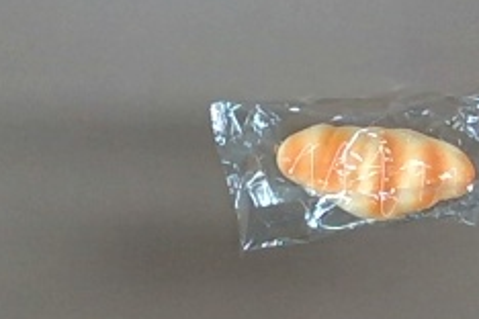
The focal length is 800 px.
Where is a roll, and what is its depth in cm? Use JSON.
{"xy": [365, 168], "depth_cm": 52.0}
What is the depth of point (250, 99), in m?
0.550
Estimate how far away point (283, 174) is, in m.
0.547
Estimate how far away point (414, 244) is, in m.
0.568
